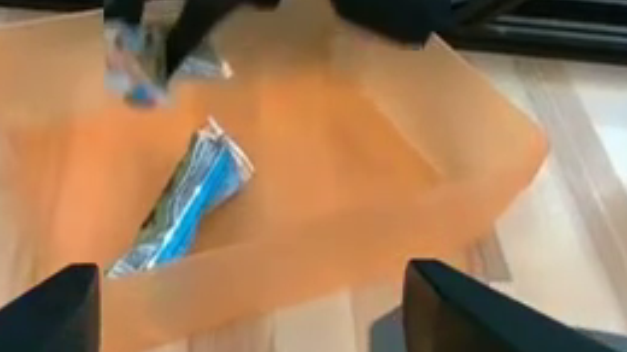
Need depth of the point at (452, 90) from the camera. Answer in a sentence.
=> I'd estimate 18.3in.
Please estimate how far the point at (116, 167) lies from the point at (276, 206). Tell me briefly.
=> Somewhere around 3.7in.
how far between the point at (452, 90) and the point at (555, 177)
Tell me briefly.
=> 3.7in or so.
